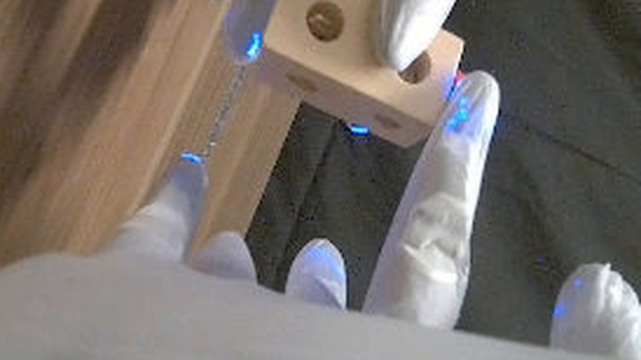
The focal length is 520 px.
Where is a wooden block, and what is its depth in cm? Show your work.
Location: (319, 64)
Endpoints: (272, 14), (445, 98)
Apparent size = √((445 − 272)² + (98 − 14)²) = 192 px
True size ≈ 5.9 cm
Distance = focal length × true size / apparent size = 520 × 5.9 / 192 = 16.0 cm
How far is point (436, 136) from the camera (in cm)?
15.7
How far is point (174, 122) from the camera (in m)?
0.323
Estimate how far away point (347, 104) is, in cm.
17.0
